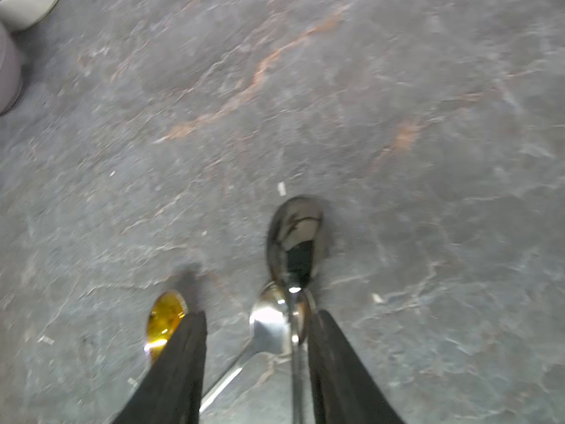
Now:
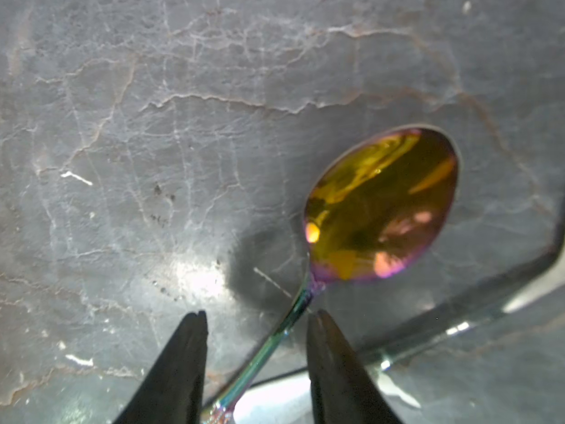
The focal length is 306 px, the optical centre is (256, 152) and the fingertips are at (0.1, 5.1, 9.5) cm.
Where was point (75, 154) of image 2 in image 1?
[47, 326]
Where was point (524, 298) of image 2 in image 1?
[240, 366]
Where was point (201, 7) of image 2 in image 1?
[108, 244]
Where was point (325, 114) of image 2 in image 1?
[157, 286]
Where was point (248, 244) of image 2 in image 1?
[126, 364]
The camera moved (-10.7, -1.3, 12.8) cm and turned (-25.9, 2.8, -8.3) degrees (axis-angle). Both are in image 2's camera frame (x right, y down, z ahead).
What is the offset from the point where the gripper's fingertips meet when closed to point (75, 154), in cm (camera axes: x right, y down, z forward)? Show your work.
Match in image 1: (47, 326)
Lens distortion: small
With the camera's turn undone = (47, 326) rotated by (25.9, -2.8, 8.3) degrees = (38, 146)
Parallax in x = 38 − 75 = -37 px
Pixels from centre = 38 − 256 = -218 px
Depth = (focal length × move right − pixels from centre × move ahead) ÷ parallax = (306 × (-10.7) − (-218) × 12.8) ÷ (-37) = (-3274.2 − (-2790.4)) ÷ (-37) = -483.8 ÷ (-37) = 13.1 cm
Right of the camera = (x − centre x) × depth ÷ focal length = (75 − 256) × 13.1 ÷ 306 = -7.7 cm
Down from the camera = (y − centre y) × depth ÷ focal length = (154 − 152) × 13.1 ÷ 306 = 0.1 cm
From the fingertips = (right, down, depth) − fingertips = (-7.7, 0.1, 13.1) − (0.1, 5.1, 9.5) = (-7.8, -5.0, 3.6) cm
Would the fingertips close on that exact spot? no
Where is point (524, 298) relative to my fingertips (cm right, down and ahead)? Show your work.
Match in image 1: (240, 366)
Lens distortion: small
With the camera's turn undone = (240, 366) rotated by (25.9, -2.8, 8.3) degrees = (212, 197)
Parallax in x = 212 − 524 = -312 px
Pixels from centre = 212 − 256 = -44 px
Depth = (focal length × move right − pixels from centre × move ahead) ÷ parallax = (306 × (-10.7) − (-44) × 12.8) ÷ (-312) = (-3274.2 − (-563.2)) ÷ (-312) = -2711 ÷ (-312) = 8.7 cm
Right of the camera ≈ 7.6 cm
Down from the camera ≈ 3.9 cm
From the fingertips = (right, down, depth) − fingertips = (7.6, 3.9, 8.7) − (0.1, 5.1, 9.5) = (7.5, -1.2, -0.8) cm
Would the fingertips close on that exact spot? no
